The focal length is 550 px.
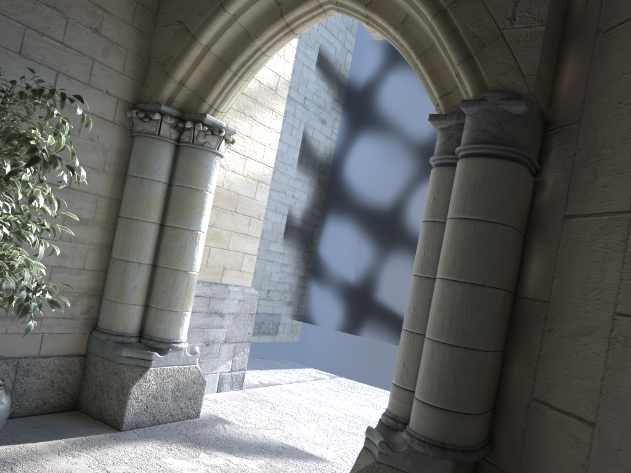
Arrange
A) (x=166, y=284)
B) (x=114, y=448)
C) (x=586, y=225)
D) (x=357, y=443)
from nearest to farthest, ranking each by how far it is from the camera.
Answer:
(x=586, y=225)
(x=114, y=448)
(x=166, y=284)
(x=357, y=443)

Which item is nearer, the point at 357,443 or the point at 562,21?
the point at 562,21

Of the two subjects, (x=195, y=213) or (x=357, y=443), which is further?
(x=357, y=443)

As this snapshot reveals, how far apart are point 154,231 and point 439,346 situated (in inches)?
69.2

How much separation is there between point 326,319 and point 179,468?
6.88 meters

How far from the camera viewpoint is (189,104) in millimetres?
3091

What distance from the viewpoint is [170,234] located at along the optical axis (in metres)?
3.03

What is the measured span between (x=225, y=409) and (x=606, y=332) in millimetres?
2520

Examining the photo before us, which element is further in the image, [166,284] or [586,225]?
[166,284]

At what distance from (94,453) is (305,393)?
222cm

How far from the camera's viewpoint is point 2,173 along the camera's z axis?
2.05 metres

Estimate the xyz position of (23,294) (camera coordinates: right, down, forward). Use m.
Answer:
(-1.07, 0.12, 2.00)

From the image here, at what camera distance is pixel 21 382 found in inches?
107

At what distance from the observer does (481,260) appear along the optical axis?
197cm

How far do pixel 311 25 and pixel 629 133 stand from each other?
1.73 m

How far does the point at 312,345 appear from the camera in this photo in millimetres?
9405

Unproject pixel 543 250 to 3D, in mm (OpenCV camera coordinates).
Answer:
(866, -42, 2076)

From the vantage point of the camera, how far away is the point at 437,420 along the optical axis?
1969 mm

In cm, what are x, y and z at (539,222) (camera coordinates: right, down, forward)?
(88, -16, 213)

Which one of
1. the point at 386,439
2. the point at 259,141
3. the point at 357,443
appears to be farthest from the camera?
the point at 259,141

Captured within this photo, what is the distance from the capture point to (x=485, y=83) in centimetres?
207

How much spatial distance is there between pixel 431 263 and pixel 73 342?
6.48 feet

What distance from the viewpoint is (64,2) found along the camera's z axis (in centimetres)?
264
